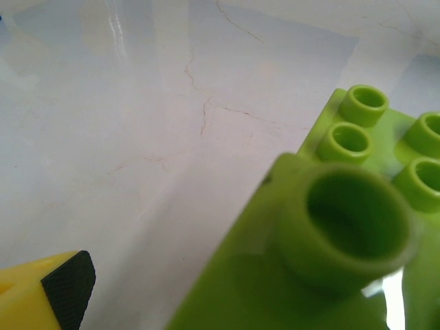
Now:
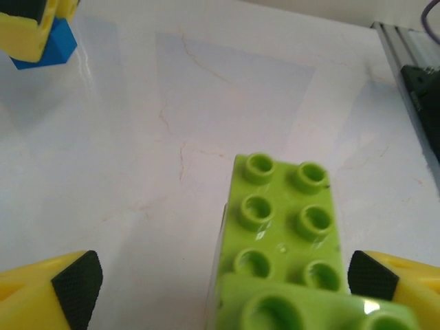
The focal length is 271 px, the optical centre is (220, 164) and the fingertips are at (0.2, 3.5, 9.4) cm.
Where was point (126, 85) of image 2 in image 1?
[154, 39]
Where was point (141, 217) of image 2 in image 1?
[157, 169]
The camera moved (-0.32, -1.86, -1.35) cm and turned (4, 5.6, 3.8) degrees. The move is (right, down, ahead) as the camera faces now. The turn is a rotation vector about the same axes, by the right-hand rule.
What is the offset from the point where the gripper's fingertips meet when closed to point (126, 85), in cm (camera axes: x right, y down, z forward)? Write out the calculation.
Same point in image 1: (154, 39)
Lens distortion: small
With the camera's turn undone = (154, 39) rotated by (-4, -5.6, -3.8) degrees = (120, 63)
Disparity in y = 63 - 85 = -22 px
Pixels from centre = 63 - 164 = -101 px
Depth = (focal length * move down - pixels from centre * move ahead) / disparity = (271 * (-1.86) - (-101) * (-1.35)) / (-22) = (-504.06 - 136.35) / (-22) = -640.41 / (-22) = 29.1 cm
Right of the camera = (x - centre x) * depth / focal length = (126 - 220) * 29.1 / 271 = -10.1 cm
Down from the camera = (y - centre y) * depth / focal length = (85 - 164) * 29.1 / 271 = -8.5 cm
From the fingertips = (right, down, depth) - fingertips = (-10.1, -8.5, 29.1) - (0.2, 3.5, 9.4) = (-10.3, -12.0, 19.7) cm
Would the fingertips close on that exact spot? no
